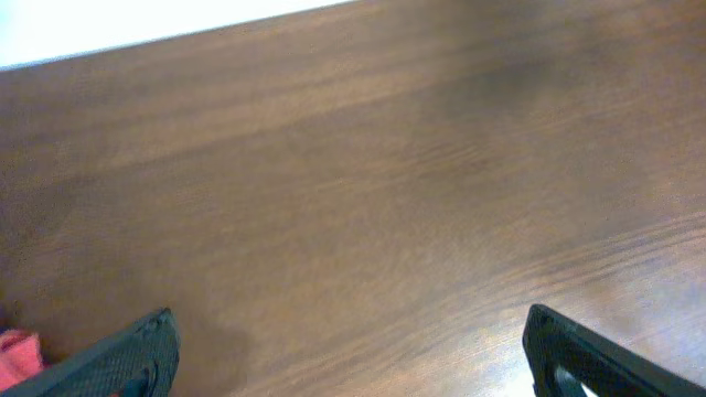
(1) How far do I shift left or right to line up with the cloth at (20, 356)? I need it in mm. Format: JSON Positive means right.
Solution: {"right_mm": -237}
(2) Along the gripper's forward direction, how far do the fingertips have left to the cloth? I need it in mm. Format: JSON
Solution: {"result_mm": 106}
